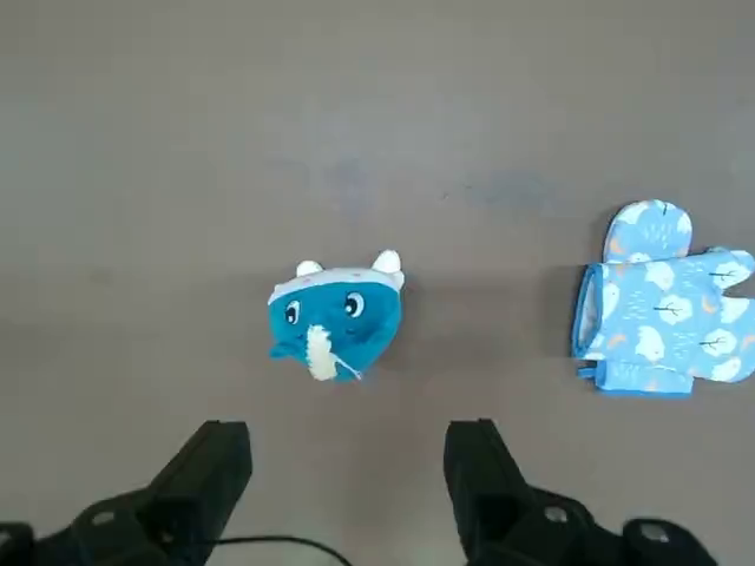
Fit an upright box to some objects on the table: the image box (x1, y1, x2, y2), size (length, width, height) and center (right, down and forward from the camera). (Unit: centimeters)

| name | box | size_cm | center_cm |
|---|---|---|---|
| blue plush toy | [268, 250, 405, 381] | [13.7, 10.7, 19.2] | [-4.0, 3.1, 51.8] |

